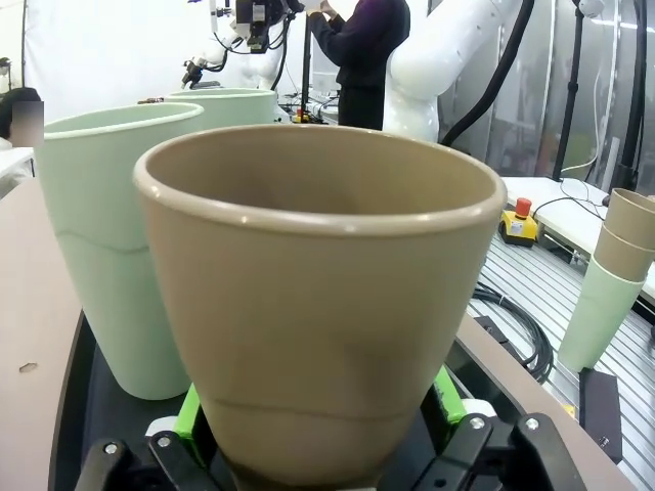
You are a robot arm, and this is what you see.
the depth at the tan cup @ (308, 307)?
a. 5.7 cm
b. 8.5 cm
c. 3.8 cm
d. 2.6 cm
a

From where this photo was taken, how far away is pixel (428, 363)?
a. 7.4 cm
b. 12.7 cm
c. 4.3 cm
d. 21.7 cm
a

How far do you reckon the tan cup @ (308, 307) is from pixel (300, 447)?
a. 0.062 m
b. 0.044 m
b

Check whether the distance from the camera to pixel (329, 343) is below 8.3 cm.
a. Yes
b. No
a

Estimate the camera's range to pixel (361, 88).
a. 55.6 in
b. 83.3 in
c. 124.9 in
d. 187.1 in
a

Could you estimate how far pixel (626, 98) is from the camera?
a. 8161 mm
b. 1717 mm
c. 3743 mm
b

